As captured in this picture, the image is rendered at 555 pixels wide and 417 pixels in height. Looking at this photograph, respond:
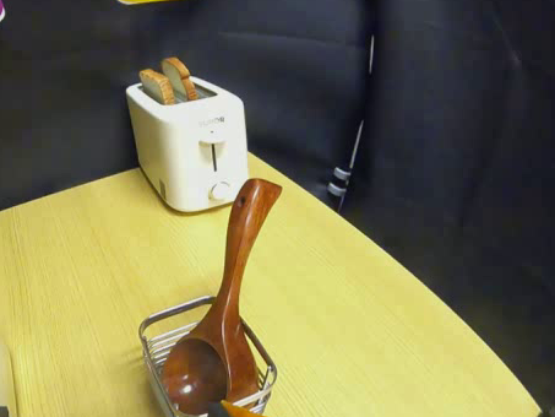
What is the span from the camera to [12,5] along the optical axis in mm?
342

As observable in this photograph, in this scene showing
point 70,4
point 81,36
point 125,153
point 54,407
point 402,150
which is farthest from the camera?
point 402,150

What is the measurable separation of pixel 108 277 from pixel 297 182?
0.490 meters

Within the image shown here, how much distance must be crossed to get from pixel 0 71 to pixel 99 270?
334 mm

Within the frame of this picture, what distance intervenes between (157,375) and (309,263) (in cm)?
27.0

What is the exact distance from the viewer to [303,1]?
600mm

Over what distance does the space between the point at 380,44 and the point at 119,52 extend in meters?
0.466

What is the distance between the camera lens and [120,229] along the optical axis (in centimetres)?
51.2

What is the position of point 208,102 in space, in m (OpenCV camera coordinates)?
(-0.079, -0.154, 0.487)

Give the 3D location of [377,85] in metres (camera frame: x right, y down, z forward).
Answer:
(0.213, -0.255, 0.703)

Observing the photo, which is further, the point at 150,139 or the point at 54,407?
the point at 150,139

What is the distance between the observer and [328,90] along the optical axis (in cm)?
71.7

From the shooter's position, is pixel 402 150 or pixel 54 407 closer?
pixel 54 407

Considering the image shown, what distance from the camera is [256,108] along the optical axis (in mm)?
691

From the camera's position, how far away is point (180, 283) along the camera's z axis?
43.2cm

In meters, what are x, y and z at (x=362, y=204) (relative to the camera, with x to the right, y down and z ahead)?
(0.181, -0.013, 0.815)

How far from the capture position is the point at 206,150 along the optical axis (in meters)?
0.488

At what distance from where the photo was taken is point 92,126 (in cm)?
55.5

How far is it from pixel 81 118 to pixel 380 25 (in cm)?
57.1

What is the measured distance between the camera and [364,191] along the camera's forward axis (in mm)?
805

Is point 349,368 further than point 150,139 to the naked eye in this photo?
No

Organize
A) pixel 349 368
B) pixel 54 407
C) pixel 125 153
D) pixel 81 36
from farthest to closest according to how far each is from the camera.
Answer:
pixel 125 153 → pixel 81 36 → pixel 349 368 → pixel 54 407

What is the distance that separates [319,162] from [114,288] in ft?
1.734
